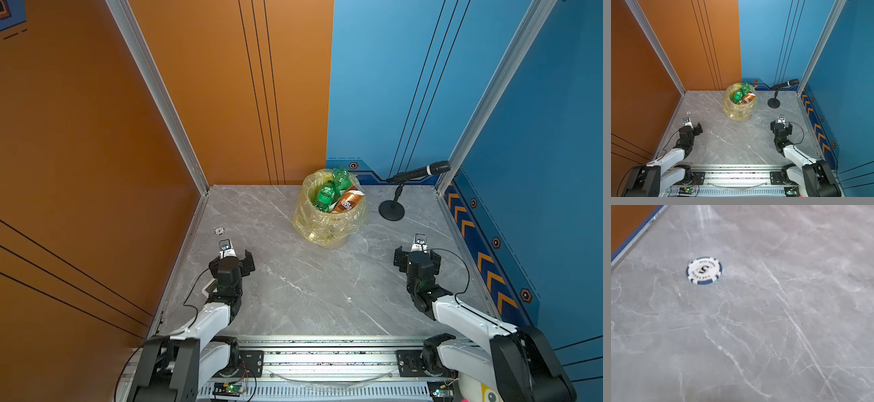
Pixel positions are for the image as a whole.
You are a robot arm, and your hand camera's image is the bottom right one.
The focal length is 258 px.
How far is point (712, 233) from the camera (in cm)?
33.3
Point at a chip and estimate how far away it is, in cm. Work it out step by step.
Location: (703, 270)
Edges: (686, 270), (721, 270)
Span in the image = 721 - 686 = 35 px
Real span ≈ 3.9 cm
Depth = focal length * real span / span in the image = 258 * 3.9 / 35 = 28.7 cm
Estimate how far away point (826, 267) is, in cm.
28.9
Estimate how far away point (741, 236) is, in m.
0.33
